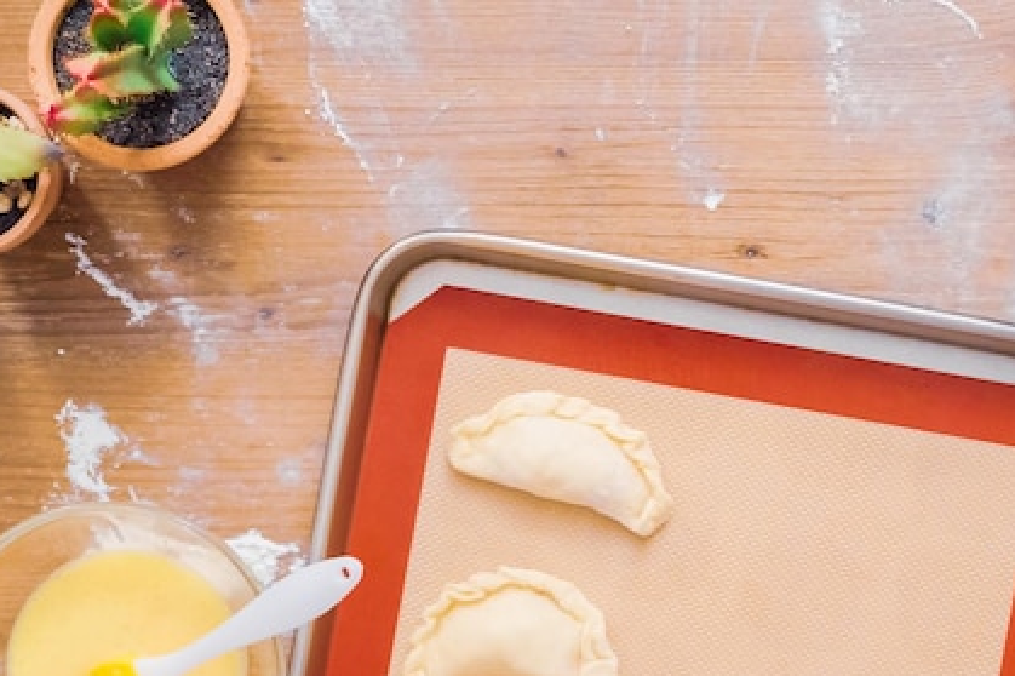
Q1. Judge whether the yellow silicone brush seen at (x=243, y=628) lies more than 180 centimeters away from the camera. Yes or no?
A1. no

Q2. Estimate the true distance between the beaten egg wash seen at (x=122, y=631) and the raw empanada seen at (x=565, y=456). I need it in cm.
A2. 20.0 centimeters

Q3. How far does the beaten egg wash seen at (x=122, y=631) lie from the point of view of this shot? I need it in cm.
A3. 100.8 centimeters

Q4. Compute the norm of the vector from pixel (x=30, y=640) to the yellow silicone brush seen at (x=243, y=628). I need it in cm.
A4. 10.7 centimeters

Q5. What's the distance to the raw empanada seen at (x=565, y=456) from the camera position? I need it in cm.
A5. 100.8 centimeters

Q6. Camera distance of pixel (x=30, y=640)? I need it in cm.
A6. 101.6 centimeters

Q7. So how far away from us is pixel (x=284, y=359) in this picture? I need it in cm.
A7. 103.8 centimeters

Q8. Checking: how far is pixel (x=538, y=415) from my camera right now? I need it in cm.
A8. 101.8 centimeters

